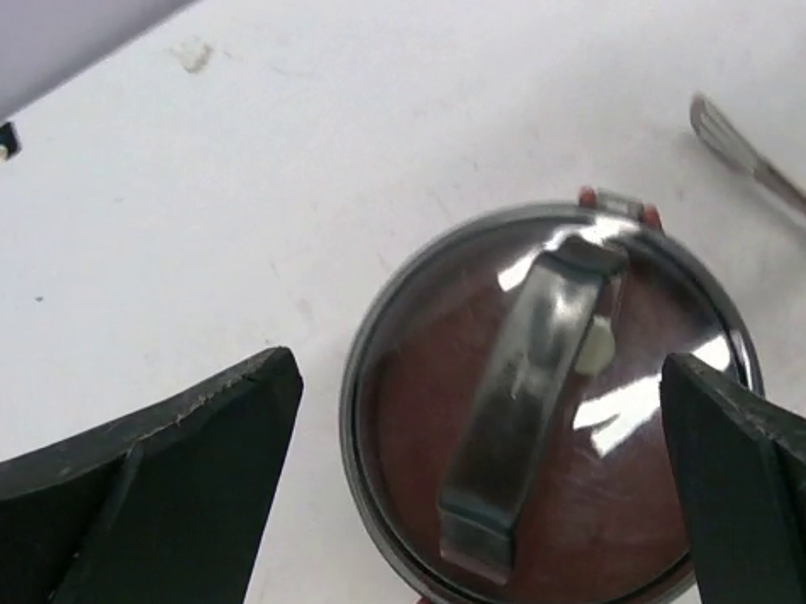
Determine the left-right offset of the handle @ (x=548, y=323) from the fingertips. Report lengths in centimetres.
1.9 centimetres right to line up with the handle @ (x=548, y=323).
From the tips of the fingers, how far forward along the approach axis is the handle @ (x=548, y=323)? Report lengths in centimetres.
3.5 centimetres forward.
